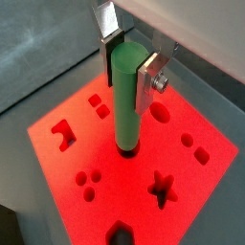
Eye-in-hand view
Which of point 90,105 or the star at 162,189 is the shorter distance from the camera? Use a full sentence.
Between point 90,105 and the star at 162,189, the one closer to the camera is the star at 162,189.
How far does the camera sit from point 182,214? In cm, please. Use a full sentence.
The camera sees point 182,214 at a depth of 17.6 centimetres.
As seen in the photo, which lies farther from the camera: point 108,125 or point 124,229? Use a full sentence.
Of point 108,125 and point 124,229, the camera is farther from point 108,125.
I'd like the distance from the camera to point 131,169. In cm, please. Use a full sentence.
In this image, the depth of point 131,169 is roughly 20.3 centimetres.
